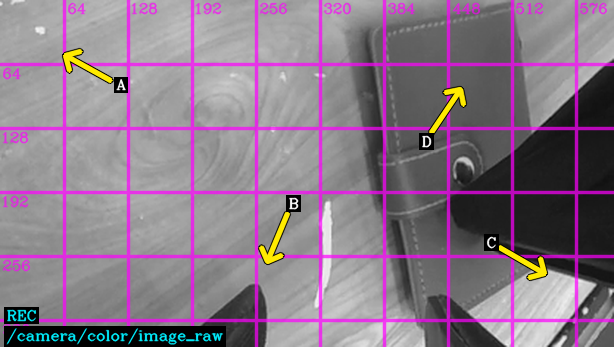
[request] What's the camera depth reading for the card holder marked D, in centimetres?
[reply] 23 cm
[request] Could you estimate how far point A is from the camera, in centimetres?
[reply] 16 cm
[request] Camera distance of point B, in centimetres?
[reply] 19 cm
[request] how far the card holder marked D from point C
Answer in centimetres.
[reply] 11 cm
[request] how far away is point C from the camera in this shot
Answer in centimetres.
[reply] 28 cm
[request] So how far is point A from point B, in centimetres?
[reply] 8 cm
